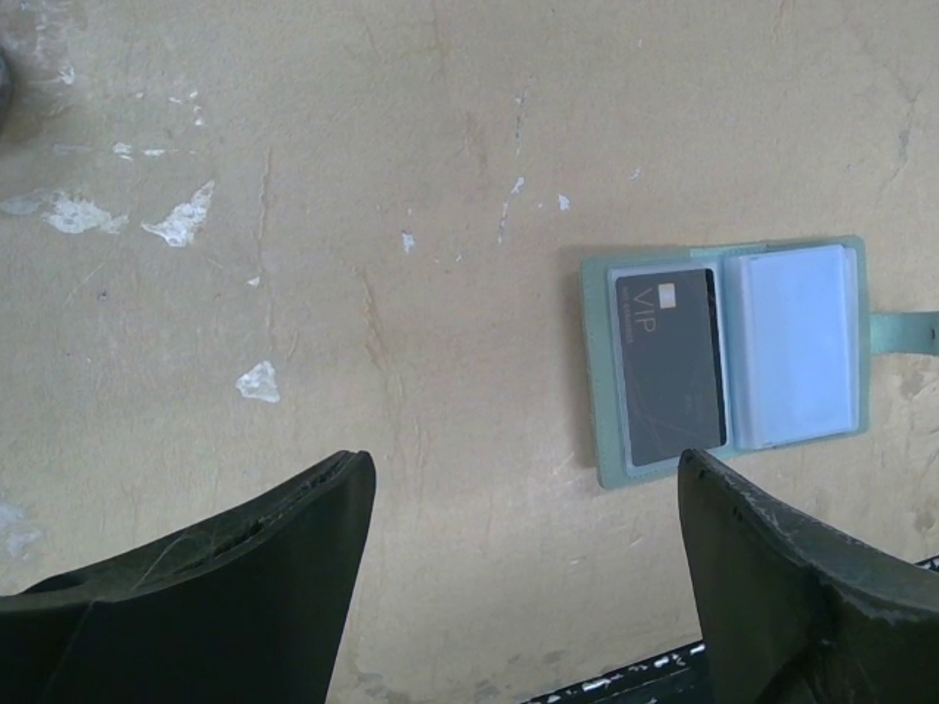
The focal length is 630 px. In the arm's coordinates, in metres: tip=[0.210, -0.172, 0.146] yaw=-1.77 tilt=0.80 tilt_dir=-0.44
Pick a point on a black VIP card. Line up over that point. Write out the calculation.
Black VIP card: at (665, 301)
Spot straight below the gripper: (464, 394)
Offset right in the image ≈ 0.090 m
Offset up in the image ≈ 0.042 m
Image right, in the arm's axes = (cos(yaw), sin(yaw)) = (cos(-1.77), sin(-1.77)) = (-0.198, -0.980)
Image up, in the arm's axes = (-sin(yaw), cos(yaw)) = (0.980, -0.198)
Move = offset right × image right + offset up × image up = 0.090 × (-0.198, -0.980) + 0.042 × (0.980, -0.198) = (0.023, -0.097) m
New position = tip + move = (0.210, -0.172) + (0.023, -0.097) = (0.233, -0.269) m
Distance to move = √(0.023² + (-0.097)²) = 0.100 m
Lined up before the move (within 0.02 m)? 0.100 ≥ 0.02, so no
